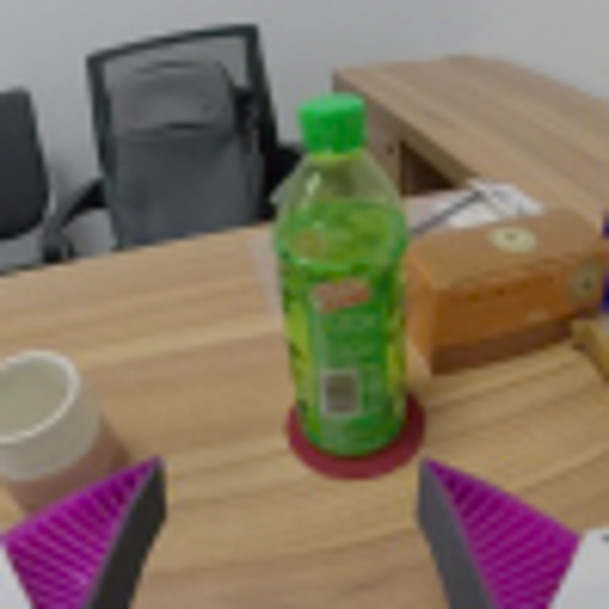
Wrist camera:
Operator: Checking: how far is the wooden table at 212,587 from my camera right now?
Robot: Close to 25.0 centimetres.
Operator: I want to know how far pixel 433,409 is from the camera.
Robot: Approximately 34.0 centimetres.
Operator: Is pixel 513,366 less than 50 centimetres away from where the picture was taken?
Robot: Yes
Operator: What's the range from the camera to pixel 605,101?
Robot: 87.2 centimetres.
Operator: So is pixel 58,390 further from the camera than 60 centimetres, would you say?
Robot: No
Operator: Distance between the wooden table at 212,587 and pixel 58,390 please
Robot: Approximately 14.9 centimetres.
